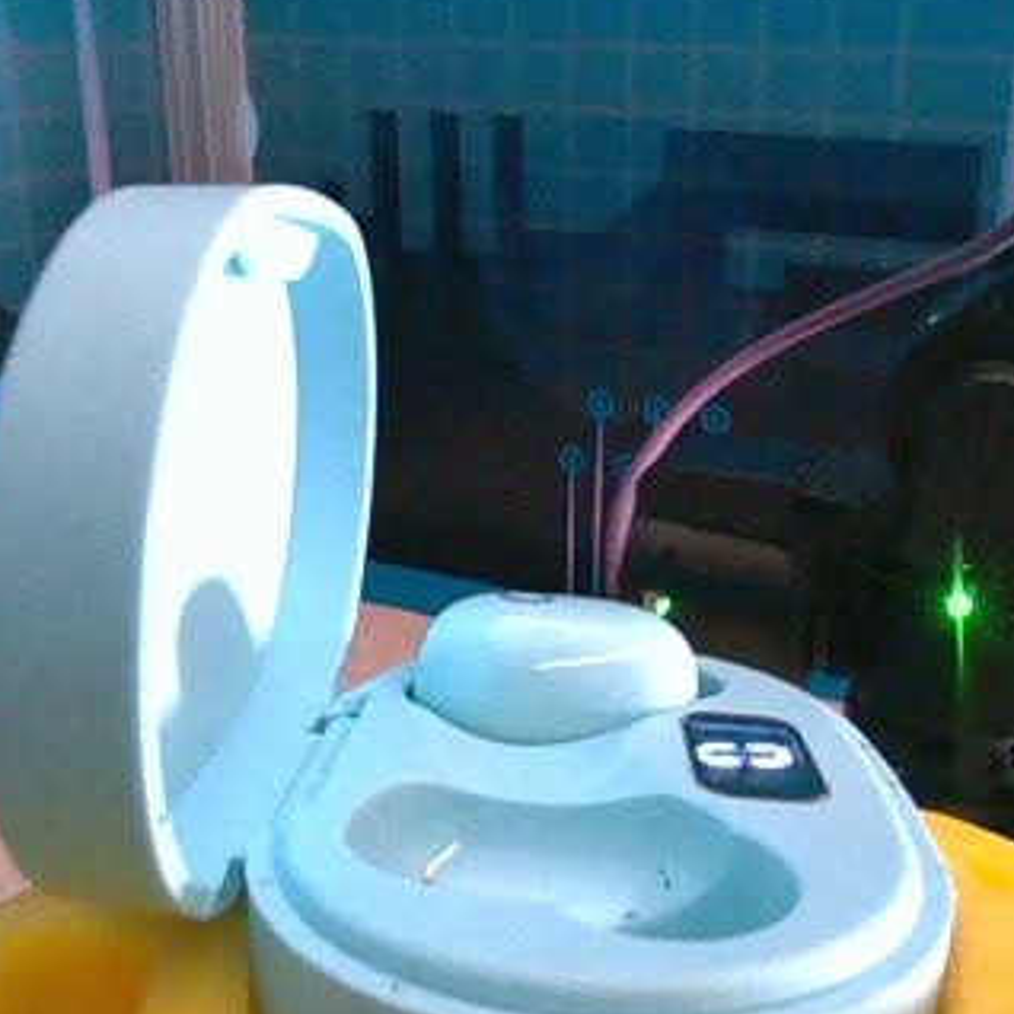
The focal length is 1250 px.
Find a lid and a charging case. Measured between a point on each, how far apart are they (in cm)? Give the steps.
Lid: pixel (110, 763), depth ~ 5.5 cm
Charging case: pixel (626, 961), depth ~ 5.5 cm
Gap across the image ~ 2.5 cm
Depth gap = 5.5 - 5.5 = 0.0 cm
Total distance = sqrt(gap across the image**2 + depth gap**2) = sqrt(2.5**2 + 0.0**2) = 2.5 cm
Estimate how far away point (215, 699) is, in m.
0.08
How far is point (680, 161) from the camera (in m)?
0.69
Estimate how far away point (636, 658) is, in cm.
8.8
